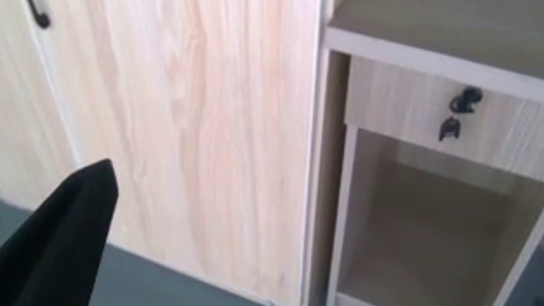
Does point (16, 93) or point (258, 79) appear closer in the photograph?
point (258, 79)

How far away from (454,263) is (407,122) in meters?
0.458

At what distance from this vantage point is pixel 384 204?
1.093 metres

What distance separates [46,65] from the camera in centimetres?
82.0

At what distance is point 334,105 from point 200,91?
0.169 meters

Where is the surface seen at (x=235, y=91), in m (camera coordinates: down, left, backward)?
(-0.074, 0.044, -0.714)

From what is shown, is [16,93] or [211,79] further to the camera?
[16,93]

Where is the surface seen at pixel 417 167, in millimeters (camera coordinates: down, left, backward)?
(31, -292, -1150)

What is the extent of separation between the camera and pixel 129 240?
1.048m

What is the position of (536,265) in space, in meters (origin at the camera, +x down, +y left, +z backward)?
(0.223, -0.524, -1.123)

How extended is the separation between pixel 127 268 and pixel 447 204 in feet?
2.049

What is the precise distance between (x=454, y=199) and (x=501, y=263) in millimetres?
258

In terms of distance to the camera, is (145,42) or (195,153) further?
(195,153)

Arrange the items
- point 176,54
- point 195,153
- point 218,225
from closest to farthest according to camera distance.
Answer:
point 176,54 → point 195,153 → point 218,225

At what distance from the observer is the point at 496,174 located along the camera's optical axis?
1082 millimetres

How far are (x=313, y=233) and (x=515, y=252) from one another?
27.9cm

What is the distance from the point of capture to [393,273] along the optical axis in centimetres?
99.8

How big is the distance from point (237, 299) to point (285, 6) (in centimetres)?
62.3

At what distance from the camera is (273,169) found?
2.547 feet

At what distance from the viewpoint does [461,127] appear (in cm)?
63.3

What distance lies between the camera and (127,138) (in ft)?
2.803

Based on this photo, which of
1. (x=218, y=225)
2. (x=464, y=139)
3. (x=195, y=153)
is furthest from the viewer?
(x=218, y=225)

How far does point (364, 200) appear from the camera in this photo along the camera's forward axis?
0.903 meters
